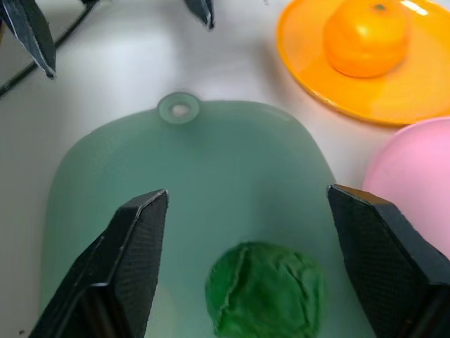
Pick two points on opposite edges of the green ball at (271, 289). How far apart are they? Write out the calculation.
Real size ≈ 6.2 cm
Edges: (204, 289), (325, 289)
Size in pixels = 325 − 204 = 121 px
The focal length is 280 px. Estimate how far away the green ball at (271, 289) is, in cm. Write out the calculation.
Distance from the camera = focal length × real size / size in pixels = 280 × 6.2 / 121 = 14.3 cm
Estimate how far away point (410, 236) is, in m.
0.07
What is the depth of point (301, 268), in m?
0.14
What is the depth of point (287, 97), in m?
0.25
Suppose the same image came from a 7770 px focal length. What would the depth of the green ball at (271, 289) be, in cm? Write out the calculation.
Distance from the camera = focal length × real size / size in pixels = 7770 × 6.2 / 121 = 398.1 cm
